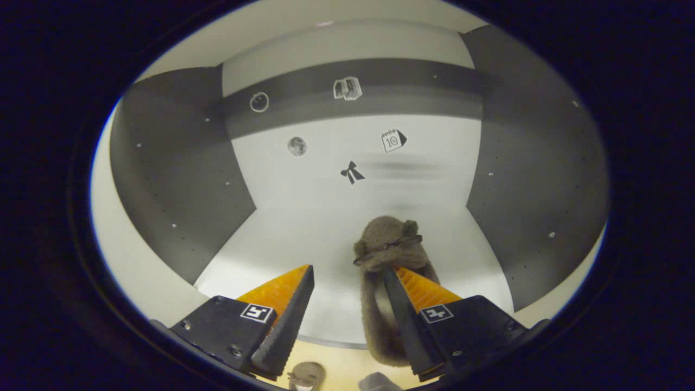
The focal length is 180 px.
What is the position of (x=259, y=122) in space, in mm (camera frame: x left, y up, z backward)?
(164, 162, -260)

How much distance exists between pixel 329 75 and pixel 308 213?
300 millimetres

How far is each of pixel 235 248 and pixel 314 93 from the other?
34.4cm

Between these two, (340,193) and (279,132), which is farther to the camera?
(340,193)

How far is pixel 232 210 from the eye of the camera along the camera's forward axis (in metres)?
0.308

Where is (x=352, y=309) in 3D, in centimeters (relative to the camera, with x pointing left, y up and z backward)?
(-0.5, -14.9, -16.8)

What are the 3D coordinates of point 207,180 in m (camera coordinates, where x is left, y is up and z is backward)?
(0.259, 0.041, -0.240)

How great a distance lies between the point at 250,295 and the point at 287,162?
0.274 m

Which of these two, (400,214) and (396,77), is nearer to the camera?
(396,77)

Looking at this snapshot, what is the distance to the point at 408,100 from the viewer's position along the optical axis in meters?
0.215

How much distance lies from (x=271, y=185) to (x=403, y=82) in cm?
33.4

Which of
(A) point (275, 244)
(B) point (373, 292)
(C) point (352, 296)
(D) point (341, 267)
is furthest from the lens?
(A) point (275, 244)

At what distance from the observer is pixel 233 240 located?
0.289m

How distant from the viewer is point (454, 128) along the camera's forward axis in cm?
22.6

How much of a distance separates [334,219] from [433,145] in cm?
23.8

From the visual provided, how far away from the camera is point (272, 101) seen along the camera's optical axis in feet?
0.771

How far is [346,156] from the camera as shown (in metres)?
0.288

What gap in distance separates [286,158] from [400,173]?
212 millimetres

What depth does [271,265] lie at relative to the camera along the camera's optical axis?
0.237 metres

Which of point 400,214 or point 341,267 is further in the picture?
point 400,214

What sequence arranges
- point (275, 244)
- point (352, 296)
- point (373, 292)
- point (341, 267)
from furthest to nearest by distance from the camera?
point (275, 244), point (341, 267), point (352, 296), point (373, 292)

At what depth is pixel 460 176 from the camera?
0.273 meters

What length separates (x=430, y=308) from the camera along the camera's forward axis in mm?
68
